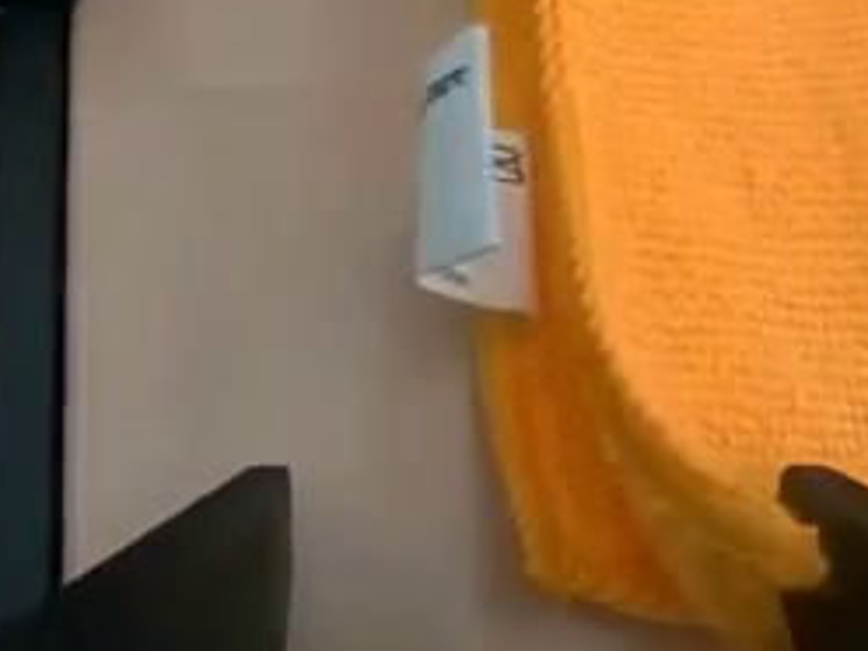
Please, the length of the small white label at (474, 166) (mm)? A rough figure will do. Approximately 29 mm
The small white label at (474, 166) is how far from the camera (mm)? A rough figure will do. Approximately 112 mm
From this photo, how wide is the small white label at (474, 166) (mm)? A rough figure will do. Approximately 11 mm
